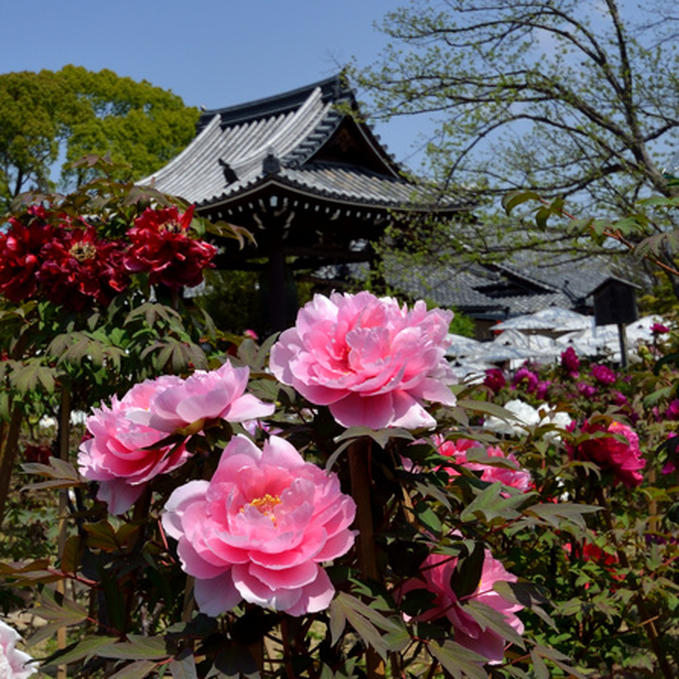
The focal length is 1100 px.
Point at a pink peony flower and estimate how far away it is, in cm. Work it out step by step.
Position in the image: (261, 530)
Opposite edges: (169, 536), (355, 518)
Size in the image = √((355 - 169)² + (536 - 518)²) = 187 px
Actual size ≈ 15.5 cm
Distance = focal length · actual size / size in the image = 1100 · 15.5 / 187 = 91.2 cm
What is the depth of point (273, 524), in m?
0.917
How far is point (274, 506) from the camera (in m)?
0.928
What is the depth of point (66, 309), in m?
1.852
